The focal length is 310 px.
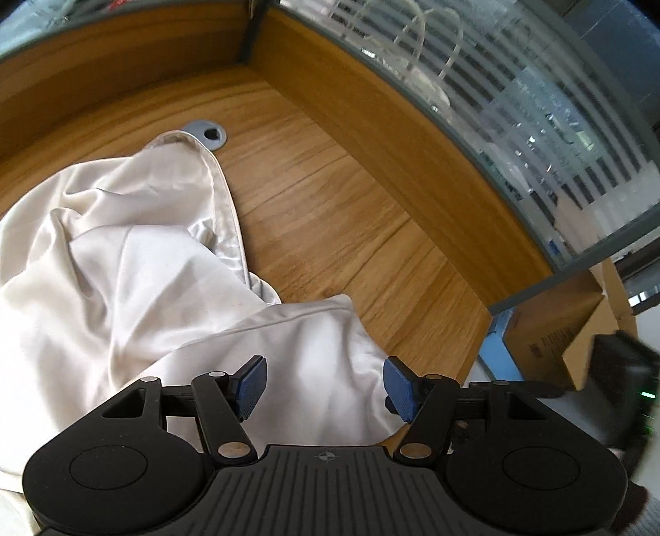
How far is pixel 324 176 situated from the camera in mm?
334

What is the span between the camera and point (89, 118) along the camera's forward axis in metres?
0.22

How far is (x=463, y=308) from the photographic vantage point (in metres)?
0.35

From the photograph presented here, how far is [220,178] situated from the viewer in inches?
10.12

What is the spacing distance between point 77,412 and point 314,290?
214 mm

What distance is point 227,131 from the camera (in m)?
0.30

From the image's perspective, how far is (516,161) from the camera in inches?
10.35

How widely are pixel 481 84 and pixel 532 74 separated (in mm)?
57

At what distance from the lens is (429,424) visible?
64 mm

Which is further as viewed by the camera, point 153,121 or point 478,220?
point 478,220

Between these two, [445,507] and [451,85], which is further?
[451,85]

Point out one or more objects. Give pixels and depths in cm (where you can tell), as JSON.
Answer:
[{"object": "wooden desk", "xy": [330, 194], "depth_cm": 32.6}, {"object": "grey cable grommet", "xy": [210, 134]}, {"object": "cardboard box", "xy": [553, 338]}, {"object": "cream satin garment", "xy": [136, 268]}]

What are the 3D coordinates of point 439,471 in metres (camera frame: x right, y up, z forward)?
(0.021, -0.036, 0.050)

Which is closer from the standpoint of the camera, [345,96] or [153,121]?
[153,121]

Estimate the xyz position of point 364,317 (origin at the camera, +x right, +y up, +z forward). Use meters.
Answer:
(0.031, -0.029, 0.280)

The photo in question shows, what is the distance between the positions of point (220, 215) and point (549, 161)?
1.071ft

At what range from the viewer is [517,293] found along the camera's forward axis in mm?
343

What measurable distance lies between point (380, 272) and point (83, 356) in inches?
10.76
